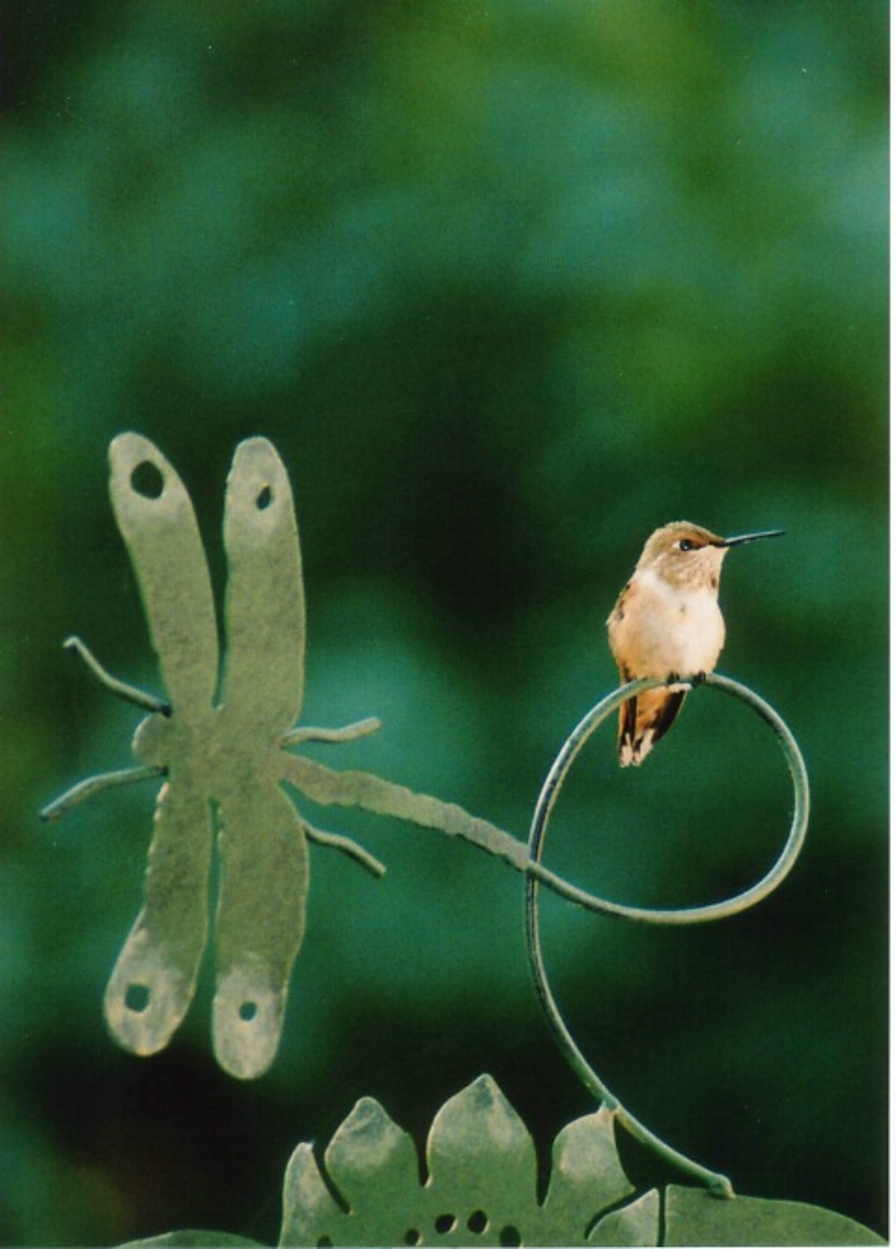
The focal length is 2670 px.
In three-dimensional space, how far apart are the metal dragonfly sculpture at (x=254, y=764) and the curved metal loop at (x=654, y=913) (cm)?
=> 11.8
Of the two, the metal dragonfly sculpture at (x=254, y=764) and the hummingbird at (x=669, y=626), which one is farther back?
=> hummingbird
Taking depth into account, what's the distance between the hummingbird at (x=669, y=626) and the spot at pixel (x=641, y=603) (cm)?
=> 1.6
